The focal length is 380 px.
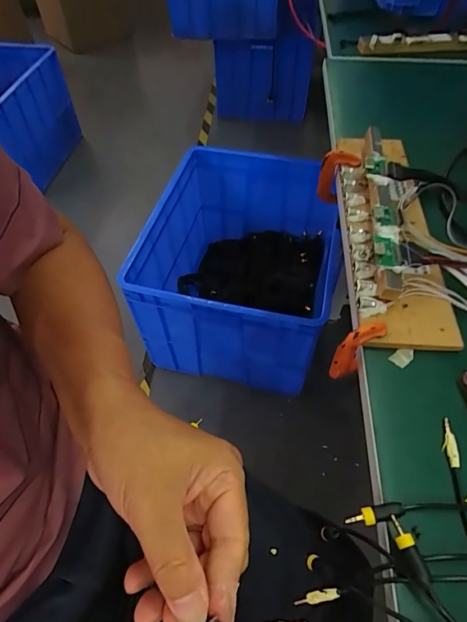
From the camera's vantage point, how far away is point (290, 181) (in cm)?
117.8

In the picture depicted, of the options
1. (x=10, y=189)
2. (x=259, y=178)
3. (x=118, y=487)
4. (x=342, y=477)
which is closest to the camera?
(x=118, y=487)

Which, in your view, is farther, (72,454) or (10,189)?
(72,454)

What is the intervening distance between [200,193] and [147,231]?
1.272 ft

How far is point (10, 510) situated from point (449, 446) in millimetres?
376

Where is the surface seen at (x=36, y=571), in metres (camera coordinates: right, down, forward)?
(-0.180, 0.238, 0.350)

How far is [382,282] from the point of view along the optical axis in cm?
38.9

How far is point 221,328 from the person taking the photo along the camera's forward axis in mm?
920

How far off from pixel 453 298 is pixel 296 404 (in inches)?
30.21

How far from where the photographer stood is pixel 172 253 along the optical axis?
124.8cm

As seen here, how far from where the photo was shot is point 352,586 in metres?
0.281

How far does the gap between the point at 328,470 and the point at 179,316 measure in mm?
573

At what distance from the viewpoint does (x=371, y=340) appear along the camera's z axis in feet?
1.235

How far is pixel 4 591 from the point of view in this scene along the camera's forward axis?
13.07 inches

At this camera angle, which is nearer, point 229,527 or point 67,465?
point 229,527

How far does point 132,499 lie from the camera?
189 mm

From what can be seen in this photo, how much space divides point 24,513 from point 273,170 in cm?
106.9

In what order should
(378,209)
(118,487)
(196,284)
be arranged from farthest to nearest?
(196,284)
(378,209)
(118,487)

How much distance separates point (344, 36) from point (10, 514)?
106.1 cm

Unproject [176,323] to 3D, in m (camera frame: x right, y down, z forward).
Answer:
(-0.142, 0.031, 0.955)

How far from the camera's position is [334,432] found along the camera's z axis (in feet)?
3.438

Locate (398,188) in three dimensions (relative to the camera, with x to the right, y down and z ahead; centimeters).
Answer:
(22.0, -16.3, 51.0)

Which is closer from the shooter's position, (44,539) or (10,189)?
(10,189)
